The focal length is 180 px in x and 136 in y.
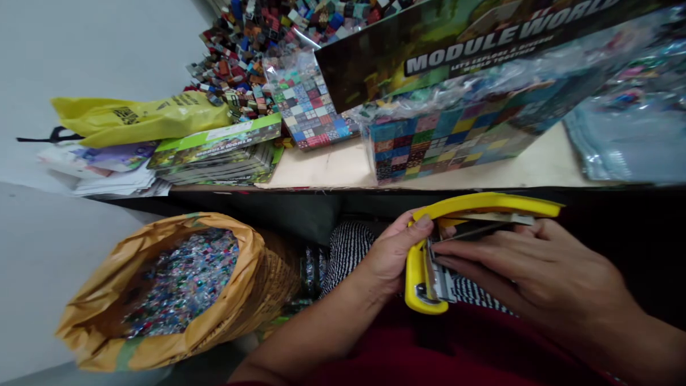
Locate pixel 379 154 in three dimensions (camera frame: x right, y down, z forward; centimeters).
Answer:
(4.1, -5.9, 21.5)

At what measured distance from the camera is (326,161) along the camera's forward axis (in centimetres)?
35.2

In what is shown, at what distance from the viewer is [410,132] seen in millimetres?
187

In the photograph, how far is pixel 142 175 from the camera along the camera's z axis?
0.381 m

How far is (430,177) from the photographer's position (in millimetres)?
293

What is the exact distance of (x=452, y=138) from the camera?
8.44 inches

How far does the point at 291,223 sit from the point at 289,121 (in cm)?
57.0

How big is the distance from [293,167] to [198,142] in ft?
0.764

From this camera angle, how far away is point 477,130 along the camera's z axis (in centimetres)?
20.9

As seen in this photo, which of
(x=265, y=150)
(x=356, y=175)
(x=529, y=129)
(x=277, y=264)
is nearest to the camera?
(x=529, y=129)

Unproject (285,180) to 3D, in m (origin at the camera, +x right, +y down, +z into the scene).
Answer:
(-0.111, -0.031, 0.339)

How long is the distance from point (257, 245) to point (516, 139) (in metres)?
0.516

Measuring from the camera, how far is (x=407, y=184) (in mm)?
295

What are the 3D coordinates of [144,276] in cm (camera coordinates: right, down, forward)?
(-58.1, 32.3, 47.0)

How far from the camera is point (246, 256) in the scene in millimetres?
383

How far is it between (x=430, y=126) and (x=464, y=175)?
147 millimetres

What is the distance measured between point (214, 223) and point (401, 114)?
0.501 metres

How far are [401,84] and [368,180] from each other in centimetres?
17.9

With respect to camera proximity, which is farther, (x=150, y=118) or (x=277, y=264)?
(x=277, y=264)

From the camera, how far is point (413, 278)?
0.595 feet

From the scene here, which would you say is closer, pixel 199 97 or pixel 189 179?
pixel 189 179

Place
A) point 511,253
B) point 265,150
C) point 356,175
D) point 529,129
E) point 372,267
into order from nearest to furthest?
point 511,253
point 372,267
point 529,129
point 356,175
point 265,150

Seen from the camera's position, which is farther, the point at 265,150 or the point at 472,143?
the point at 265,150
